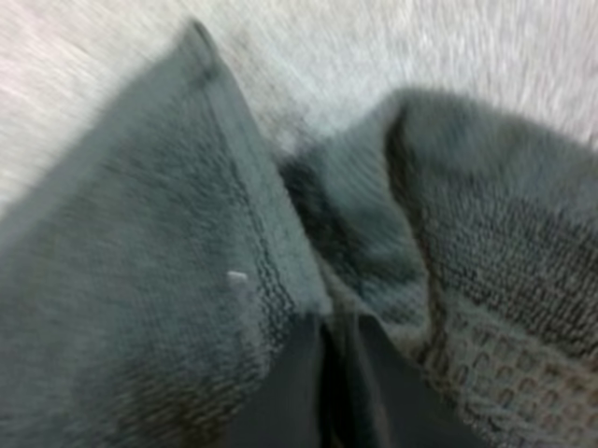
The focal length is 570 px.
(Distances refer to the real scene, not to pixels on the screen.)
Estimate the distance that separates the spot at (508, 118) and the spot at (464, 341). No need to be exact. Answer in a sentence.
=> The spot at (508, 118) and the spot at (464, 341) sit about 51 millimeters from each other.
Where along the depth axis is the spot at (37, 186), counting from the camera? No need to be exact. Answer in a sentence.
=> By my estimate, the spot at (37, 186) is 163 millimeters from the camera.
Any idea how far the spot at (540, 364) is from the spot at (522, 143)? No need to be exact. Answer in a sentence.
=> The spot at (540, 364) and the spot at (522, 143) are 47 millimeters apart.
